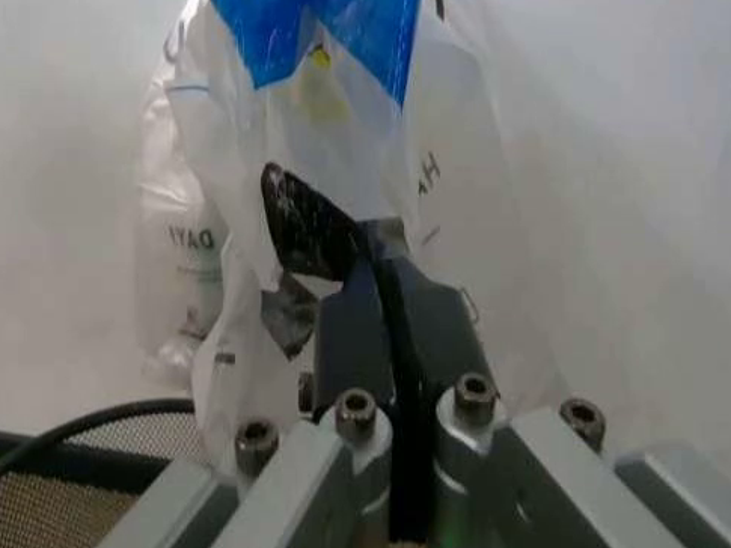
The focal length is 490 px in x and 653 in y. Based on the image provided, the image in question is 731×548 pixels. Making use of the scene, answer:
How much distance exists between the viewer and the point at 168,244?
470 mm

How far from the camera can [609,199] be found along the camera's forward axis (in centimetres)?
47.7

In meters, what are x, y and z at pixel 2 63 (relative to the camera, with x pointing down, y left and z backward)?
(-0.177, 0.408, -0.513)

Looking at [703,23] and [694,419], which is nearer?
[703,23]

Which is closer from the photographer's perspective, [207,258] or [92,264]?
[207,258]

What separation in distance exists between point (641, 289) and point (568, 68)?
0.179m

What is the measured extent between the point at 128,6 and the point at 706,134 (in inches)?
21.75

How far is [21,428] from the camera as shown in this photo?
0.661 m

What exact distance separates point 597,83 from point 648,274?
150 mm

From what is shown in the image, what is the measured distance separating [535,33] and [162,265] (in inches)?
15.25

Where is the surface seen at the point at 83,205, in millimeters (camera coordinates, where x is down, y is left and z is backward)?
(-61, 333, -548)

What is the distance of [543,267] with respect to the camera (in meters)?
0.502

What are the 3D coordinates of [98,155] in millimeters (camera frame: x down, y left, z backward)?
(-101, 303, -529)

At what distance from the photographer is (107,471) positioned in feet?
2.143

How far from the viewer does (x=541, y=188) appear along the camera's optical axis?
48.2 cm

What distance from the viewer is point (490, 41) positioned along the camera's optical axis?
0.451 meters

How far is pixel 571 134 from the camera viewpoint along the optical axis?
1.525ft

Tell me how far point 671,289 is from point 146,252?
1.693ft

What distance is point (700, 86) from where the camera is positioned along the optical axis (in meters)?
0.442

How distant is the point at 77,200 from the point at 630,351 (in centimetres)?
61.8
